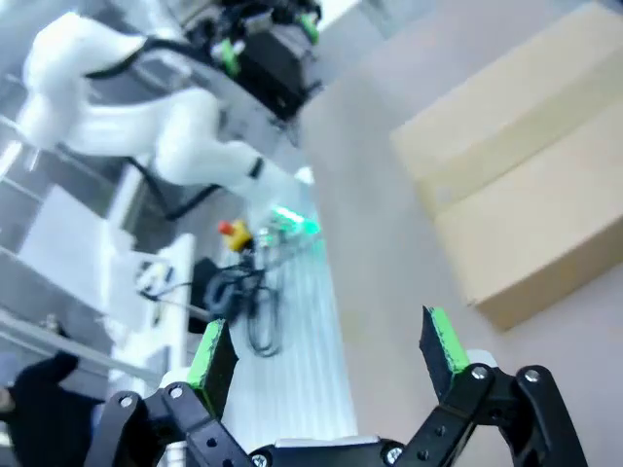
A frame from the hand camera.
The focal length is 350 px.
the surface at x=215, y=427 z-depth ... 8 centimetres
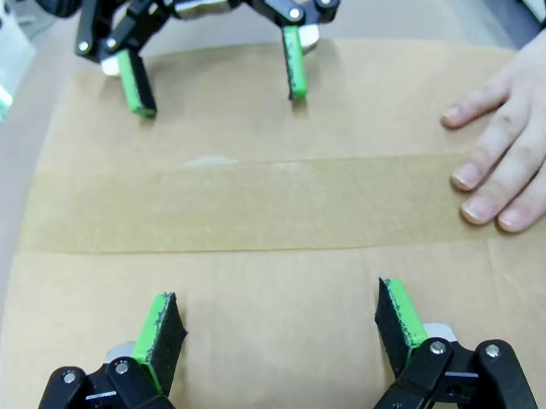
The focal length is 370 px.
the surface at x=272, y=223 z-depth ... 17 centimetres
